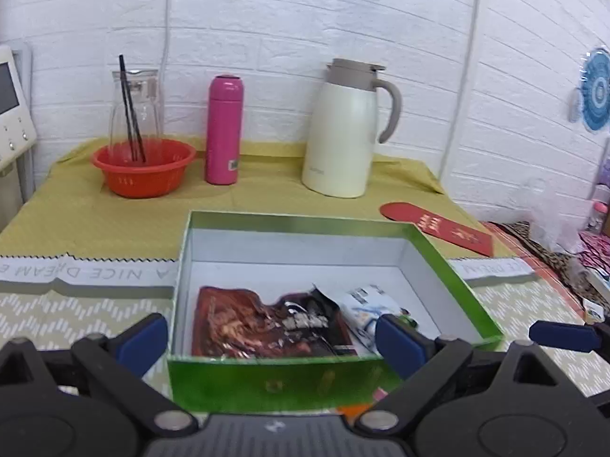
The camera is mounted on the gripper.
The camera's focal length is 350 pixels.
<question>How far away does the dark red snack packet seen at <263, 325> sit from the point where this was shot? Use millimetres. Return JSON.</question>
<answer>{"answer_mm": 317}</answer>
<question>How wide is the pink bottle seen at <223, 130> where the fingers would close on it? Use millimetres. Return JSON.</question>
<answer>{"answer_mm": 62}</answer>
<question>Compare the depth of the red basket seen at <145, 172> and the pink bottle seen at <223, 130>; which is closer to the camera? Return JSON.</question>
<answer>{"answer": "red basket"}</answer>
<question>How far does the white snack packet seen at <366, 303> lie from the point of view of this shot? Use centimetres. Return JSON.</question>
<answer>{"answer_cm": 34.8}</answer>
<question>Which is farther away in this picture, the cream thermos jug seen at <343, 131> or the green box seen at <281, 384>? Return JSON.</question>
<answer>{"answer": "cream thermos jug"}</answer>
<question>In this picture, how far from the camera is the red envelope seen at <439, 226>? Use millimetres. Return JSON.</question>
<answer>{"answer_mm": 608}</answer>
